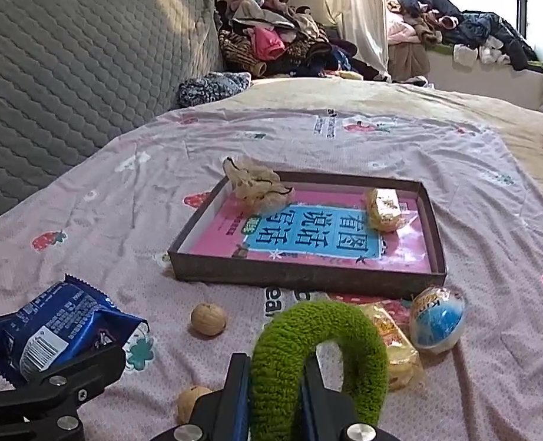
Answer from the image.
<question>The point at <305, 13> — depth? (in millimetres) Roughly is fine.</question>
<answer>2238</answer>
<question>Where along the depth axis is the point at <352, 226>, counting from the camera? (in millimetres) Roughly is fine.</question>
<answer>466</answer>
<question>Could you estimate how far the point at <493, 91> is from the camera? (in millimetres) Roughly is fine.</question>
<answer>2372</answer>
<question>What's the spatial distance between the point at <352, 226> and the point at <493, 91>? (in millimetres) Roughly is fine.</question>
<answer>2746</answer>
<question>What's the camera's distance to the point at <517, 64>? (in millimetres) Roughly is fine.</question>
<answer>2184</answer>
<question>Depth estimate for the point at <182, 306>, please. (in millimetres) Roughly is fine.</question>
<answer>356</answer>
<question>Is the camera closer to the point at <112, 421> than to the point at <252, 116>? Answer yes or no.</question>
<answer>Yes.</answer>
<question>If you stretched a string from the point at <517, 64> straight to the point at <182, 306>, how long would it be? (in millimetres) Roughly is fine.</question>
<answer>3048</answer>
